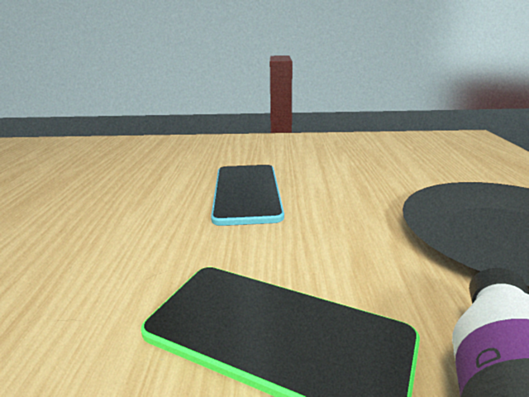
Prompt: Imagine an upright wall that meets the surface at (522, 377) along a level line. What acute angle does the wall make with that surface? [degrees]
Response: 62

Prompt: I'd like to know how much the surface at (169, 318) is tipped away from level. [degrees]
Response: 0

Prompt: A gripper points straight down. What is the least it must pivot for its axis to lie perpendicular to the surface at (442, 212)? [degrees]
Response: 23

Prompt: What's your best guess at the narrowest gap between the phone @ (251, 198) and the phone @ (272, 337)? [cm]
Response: 8

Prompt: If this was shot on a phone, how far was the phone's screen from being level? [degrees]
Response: 65

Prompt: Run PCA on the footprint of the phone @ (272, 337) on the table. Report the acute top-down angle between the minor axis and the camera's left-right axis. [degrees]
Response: 63

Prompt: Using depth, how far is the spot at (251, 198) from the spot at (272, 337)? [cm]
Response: 19

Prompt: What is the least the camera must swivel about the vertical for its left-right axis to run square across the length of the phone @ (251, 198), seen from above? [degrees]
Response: 3

